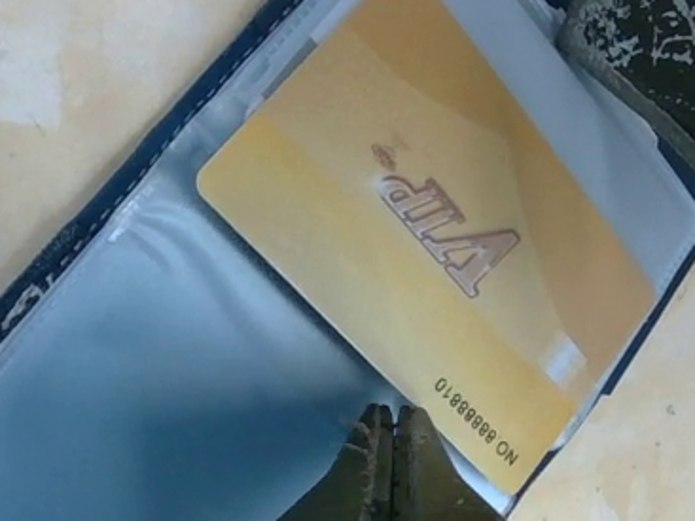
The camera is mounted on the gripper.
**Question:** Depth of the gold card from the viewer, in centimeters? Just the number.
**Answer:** 14.2

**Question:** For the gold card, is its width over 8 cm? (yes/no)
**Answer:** no

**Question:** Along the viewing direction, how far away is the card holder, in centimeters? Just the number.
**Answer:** 13.0

